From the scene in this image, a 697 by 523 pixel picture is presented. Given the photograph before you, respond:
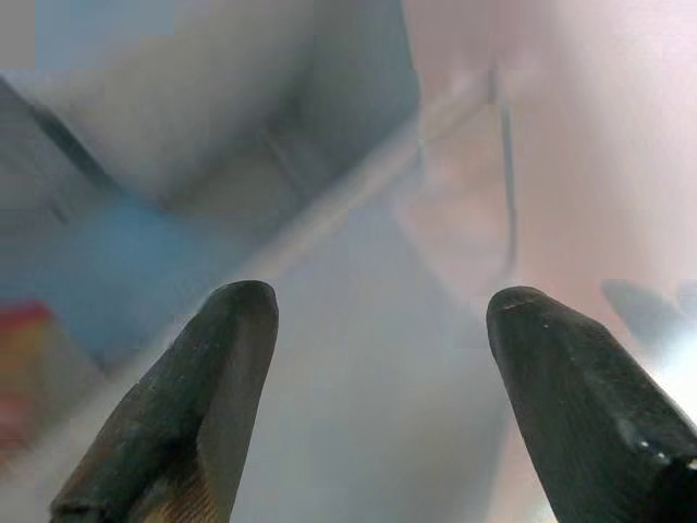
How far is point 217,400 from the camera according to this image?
2.44 inches

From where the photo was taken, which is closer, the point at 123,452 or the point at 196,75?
the point at 123,452

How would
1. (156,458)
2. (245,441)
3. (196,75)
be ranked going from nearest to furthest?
1. (156,458)
2. (245,441)
3. (196,75)

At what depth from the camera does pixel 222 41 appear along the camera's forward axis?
8.11 inches

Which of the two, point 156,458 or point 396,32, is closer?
point 156,458

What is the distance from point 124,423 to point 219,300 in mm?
30

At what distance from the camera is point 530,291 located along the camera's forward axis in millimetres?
94

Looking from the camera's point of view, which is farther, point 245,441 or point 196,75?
point 196,75

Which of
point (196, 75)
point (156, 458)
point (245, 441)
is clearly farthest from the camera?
point (196, 75)

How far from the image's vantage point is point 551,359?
0.238ft

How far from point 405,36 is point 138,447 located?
0.824 ft

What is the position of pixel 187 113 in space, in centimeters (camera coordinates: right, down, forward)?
(-9.0, -8.2, 24.1)

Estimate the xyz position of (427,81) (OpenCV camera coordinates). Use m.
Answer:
(0.045, -0.107, 0.257)

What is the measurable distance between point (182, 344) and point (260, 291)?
2.4 centimetres

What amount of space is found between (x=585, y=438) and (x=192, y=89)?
227 mm

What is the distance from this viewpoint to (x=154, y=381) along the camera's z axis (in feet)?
0.210

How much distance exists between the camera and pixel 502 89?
0.710 feet

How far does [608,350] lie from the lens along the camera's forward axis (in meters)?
0.067

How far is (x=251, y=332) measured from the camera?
0.082m

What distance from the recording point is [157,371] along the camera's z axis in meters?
0.066

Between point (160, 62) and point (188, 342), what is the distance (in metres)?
0.166

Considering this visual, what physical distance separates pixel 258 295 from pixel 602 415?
63mm

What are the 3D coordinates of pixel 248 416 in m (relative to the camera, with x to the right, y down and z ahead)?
(-0.019, 0.028, 0.080)
